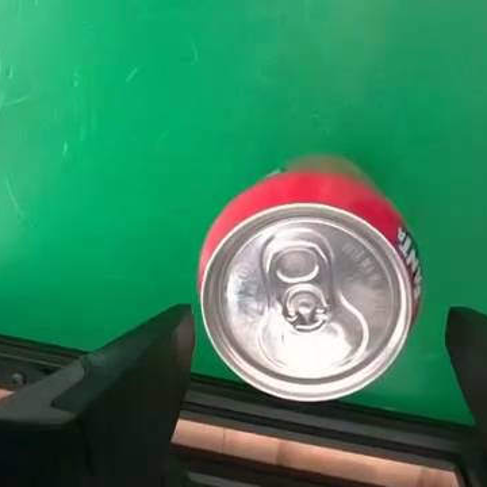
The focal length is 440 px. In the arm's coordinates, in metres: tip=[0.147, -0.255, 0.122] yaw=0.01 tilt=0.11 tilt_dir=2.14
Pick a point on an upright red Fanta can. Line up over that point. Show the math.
Upright red Fanta can: at (310, 300)
Where the gripper would land: (321, 318)
Error right in the image: about -0.003 m
Error up in the image: about 0.005 m
Image right, in the arm's axes = (cos(yaw), sin(yaw)) = (cos(0.01), sin(0.01)) = (1.000, 0.010)
Image up, in the arm's axes = (-sin(yaw), cos(yaw)) = (-0.010, 1.000)
Move = error right * image right + error up * image up = -0.003 * (1.000, 0.010) + 0.005 * (-0.010, 1.000) = (-0.003, 0.005) m
Goal = tip + move = (0.147, -0.255) + (-0.003, 0.005) = (0.144, -0.250) m
Length of the move = sqrt((-0.003)^2 + 0.005^2) = 0.006 m
Already lined up (within 0.02 m)? 0.006 < 0.02, so yes
